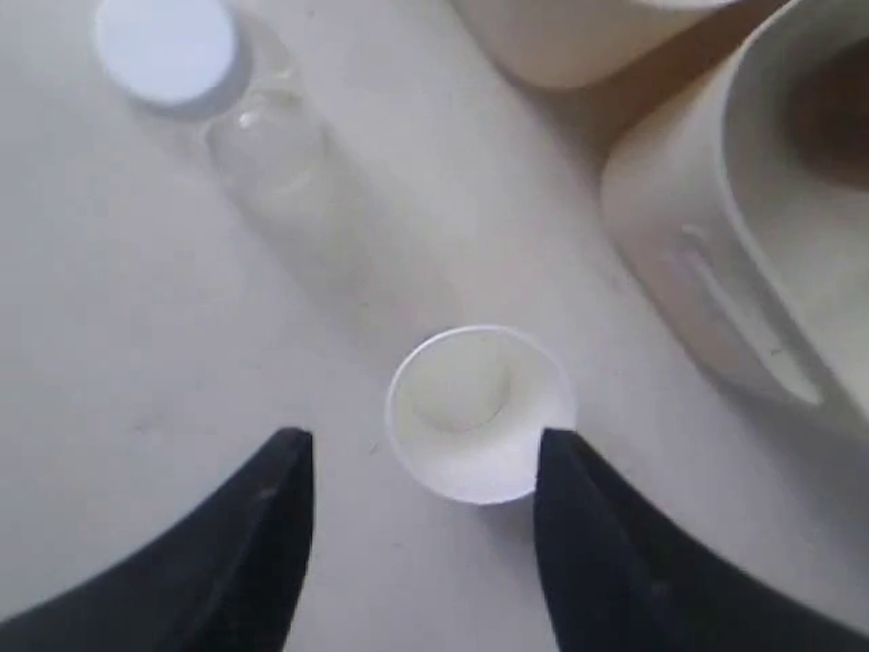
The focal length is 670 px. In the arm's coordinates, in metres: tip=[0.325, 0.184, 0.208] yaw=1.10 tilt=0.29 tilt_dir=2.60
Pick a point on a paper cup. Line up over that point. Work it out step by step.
Paper cup: at (479, 413)
Going straight down, the gripper lands at: (413, 331)
Gap right in the picture ≈ 0.035 m
Gap up in the picture ≈ -0.040 m
Picture right, in the arm's axes = (cos(yaw), sin(yaw)) = (cos(1.10), sin(1.10)) = (0.454, 0.891)
Picture up, in the arm's axes = (-sin(yaw), cos(yaw)) = (-0.891, 0.454)
Move = gap right × picture right + gap up × picture up = 0.035 × (0.454, 0.891) + (-0.040) × (-0.891, 0.454) = (0.052, 0.013) m
New position = tip + move = (0.325, 0.184) + (0.052, 0.013) = (0.377, 0.197) m
Length of the move = √(0.052² + 0.013²) = 0.054 m
Lined up before the move (within 0.02 m)? 0.054 ≥ 0.02, so no
